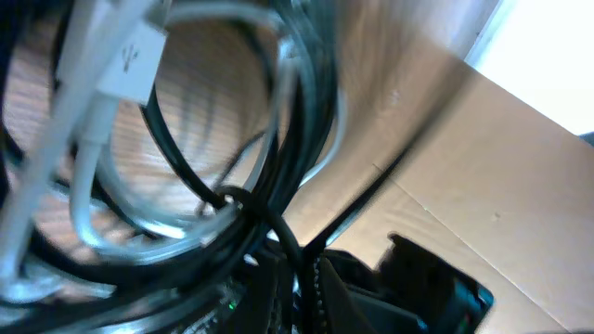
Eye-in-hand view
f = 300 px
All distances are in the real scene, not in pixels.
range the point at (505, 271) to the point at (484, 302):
95.1 centimeters.
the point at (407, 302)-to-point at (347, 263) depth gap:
2.3 centimeters.
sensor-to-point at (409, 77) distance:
48.0 centimeters.
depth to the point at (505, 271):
87.0 centimeters.
